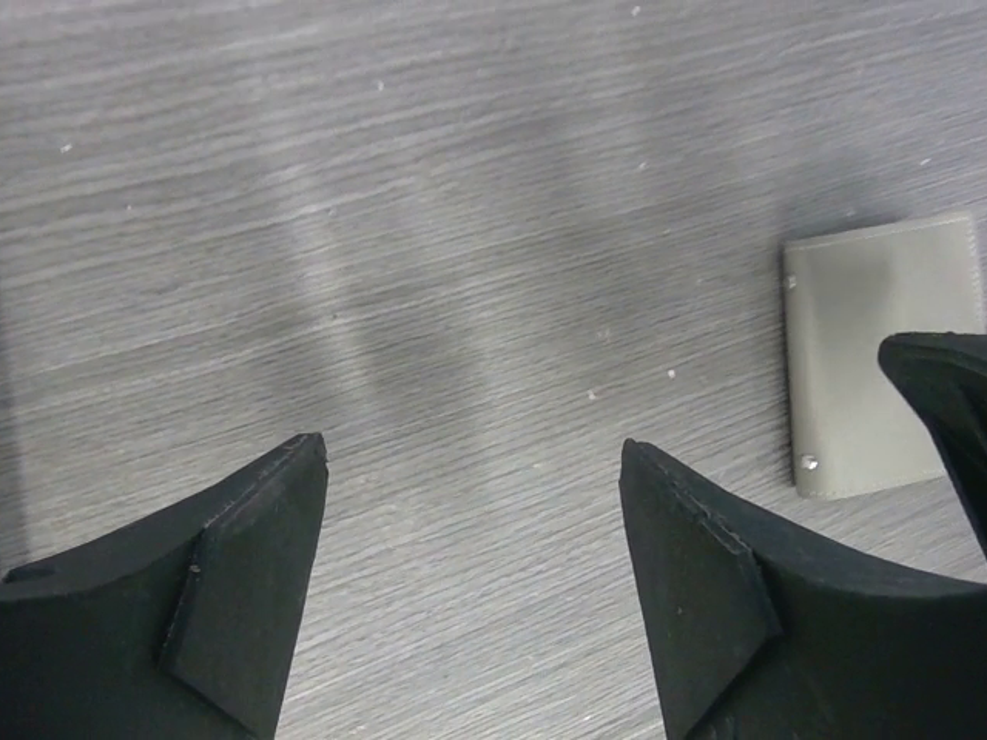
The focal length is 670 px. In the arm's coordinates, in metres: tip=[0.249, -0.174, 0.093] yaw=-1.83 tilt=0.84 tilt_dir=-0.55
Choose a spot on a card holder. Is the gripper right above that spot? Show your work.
Card holder: pixel (879, 281)
Going straight down, the gripper lands at: (399, 408)
Offset right in the image ~ 0.190 m
Offset up in the image ~ 0.045 m
Image right, in the arm's axes = (cos(yaw), sin(yaw)) = (cos(-1.83), sin(-1.83)) = (-0.256, -0.967)
Image up, in the arm's axes = (-sin(yaw), cos(yaw)) = (0.967, -0.256)
Move = offset right * image right + offset up * image up = 0.190 * (-0.256, -0.967) + 0.045 * (0.967, -0.256) = (-0.005, -0.195) m
New position = tip + move = (0.249, -0.174) + (-0.005, -0.195) = (0.244, -0.369) m
Distance to move = sqrt((-0.005)**2 + (-0.195)**2) = 0.195 m
Lined up (within 0.02 m)? 0.195 >= 0.02, so no
